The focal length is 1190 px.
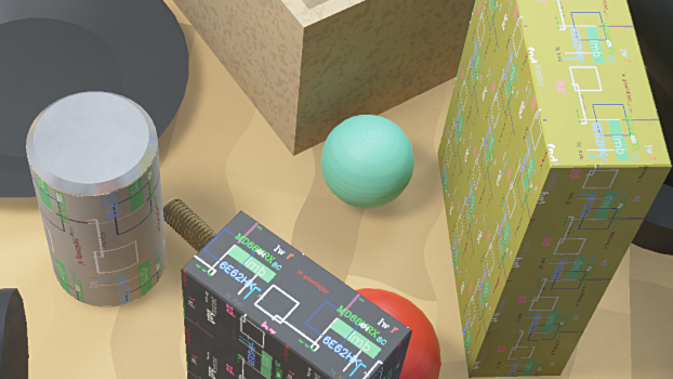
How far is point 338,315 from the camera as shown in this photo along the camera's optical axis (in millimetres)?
497

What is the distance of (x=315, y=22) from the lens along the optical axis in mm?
661

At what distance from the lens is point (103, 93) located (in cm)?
61.8

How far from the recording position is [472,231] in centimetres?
66.3

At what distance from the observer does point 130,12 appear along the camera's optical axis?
79.6 cm

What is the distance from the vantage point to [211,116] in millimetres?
769

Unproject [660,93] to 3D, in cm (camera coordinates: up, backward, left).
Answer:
(5.5, -68.2, -18.5)

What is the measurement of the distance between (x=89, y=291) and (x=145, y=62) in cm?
18.0

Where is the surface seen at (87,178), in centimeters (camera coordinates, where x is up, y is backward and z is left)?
(0.6, -58.7, 12.4)

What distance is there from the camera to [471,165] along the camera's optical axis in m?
0.665

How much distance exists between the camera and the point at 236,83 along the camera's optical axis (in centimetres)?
78.6
